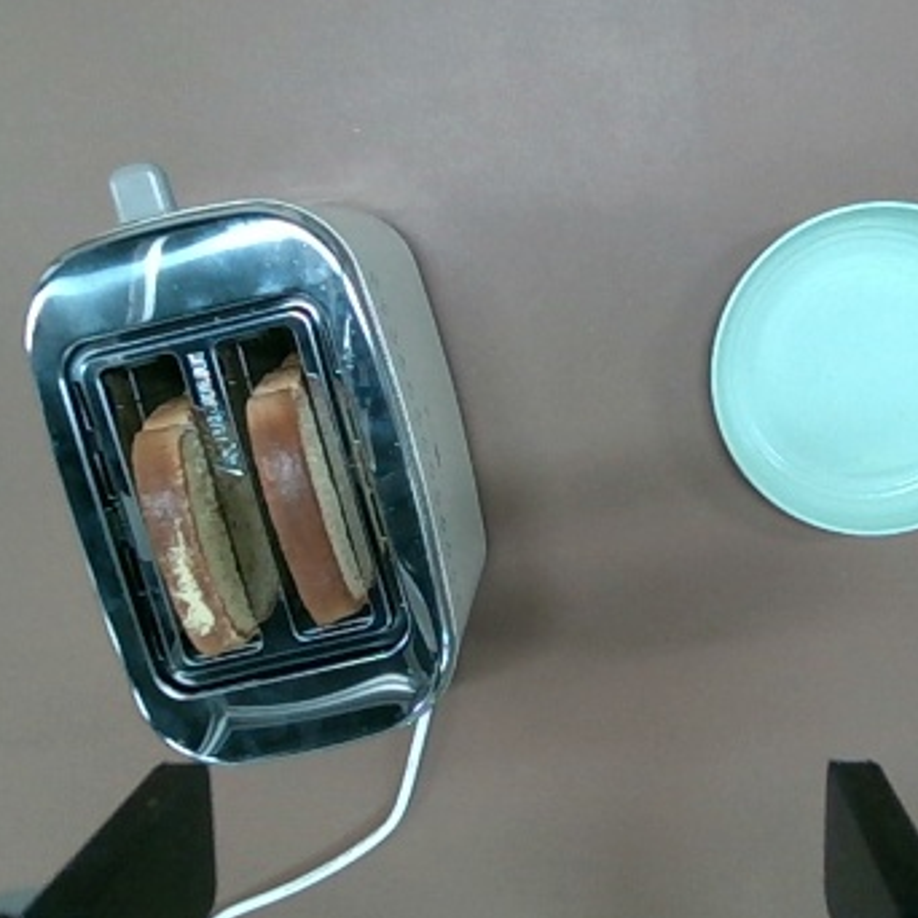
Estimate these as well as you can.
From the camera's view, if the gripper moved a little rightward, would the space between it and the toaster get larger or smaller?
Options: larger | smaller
larger
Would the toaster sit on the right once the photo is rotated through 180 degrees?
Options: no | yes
yes
